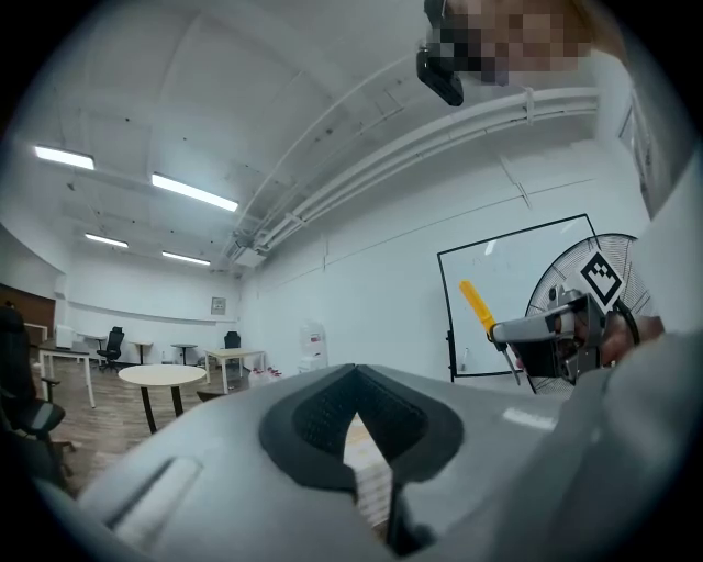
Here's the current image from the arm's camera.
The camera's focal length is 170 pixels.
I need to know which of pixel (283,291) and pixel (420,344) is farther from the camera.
pixel (283,291)
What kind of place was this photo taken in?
It was taken indoors in a large white-walled room with tables and office chairs.
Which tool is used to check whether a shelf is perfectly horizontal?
A spirit level
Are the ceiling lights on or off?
The ceiling lights are on.
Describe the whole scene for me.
A wide, round-edged view shows a grey gripper with dark jaws in the foreground and a room with white walls, tables and black office chairs behind it. On the right, a second gripping device holds a yellow-handled tool in front of a whiteboard and a large fan. Part of a person, with the face blurred out, is at the top right.
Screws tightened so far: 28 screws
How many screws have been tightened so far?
So far, 28 screws have been tightened.
